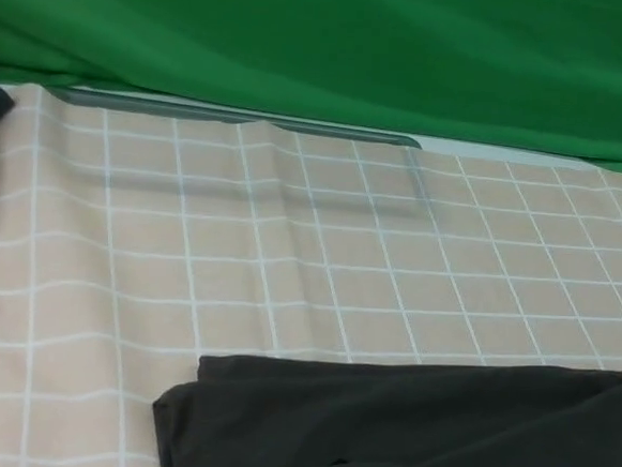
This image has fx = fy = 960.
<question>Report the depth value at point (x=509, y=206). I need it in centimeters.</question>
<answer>78.7</answer>
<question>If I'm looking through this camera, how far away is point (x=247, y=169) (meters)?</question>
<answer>0.732</answer>
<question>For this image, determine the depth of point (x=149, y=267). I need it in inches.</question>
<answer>25.1</answer>
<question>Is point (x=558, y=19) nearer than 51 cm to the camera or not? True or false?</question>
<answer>false</answer>
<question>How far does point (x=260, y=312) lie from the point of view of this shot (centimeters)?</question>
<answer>63.0</answer>
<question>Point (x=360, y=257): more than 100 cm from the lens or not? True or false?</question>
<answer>false</answer>
